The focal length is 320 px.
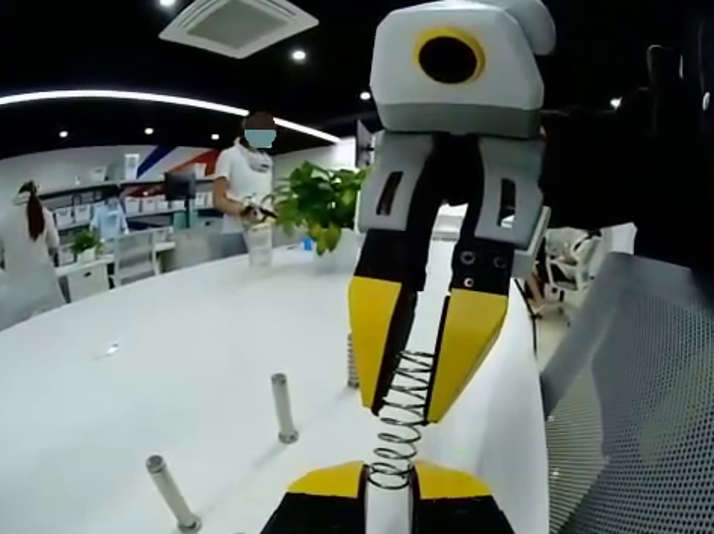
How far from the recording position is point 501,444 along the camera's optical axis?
20.6 cm

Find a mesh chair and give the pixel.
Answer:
(704, 439)

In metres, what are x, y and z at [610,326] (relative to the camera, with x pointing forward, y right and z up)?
(0.225, 0.234, -0.047)

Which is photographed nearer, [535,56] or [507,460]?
[535,56]

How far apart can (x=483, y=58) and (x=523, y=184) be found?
0.187 feet

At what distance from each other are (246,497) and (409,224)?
0.646ft

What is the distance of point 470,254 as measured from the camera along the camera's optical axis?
113 millimetres

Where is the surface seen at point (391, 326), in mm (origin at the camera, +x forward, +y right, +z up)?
(110, 12, -21)

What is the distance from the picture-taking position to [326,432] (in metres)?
0.238

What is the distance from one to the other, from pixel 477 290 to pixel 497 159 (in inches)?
2.62

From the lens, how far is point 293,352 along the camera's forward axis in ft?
1.303

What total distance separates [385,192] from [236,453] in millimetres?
218

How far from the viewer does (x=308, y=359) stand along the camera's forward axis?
1.235 feet

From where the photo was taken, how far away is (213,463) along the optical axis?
0.192m

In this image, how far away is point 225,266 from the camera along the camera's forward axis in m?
1.161

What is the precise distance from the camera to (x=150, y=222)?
4471 mm

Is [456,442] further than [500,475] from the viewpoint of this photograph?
Yes

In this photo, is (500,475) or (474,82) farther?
(500,475)
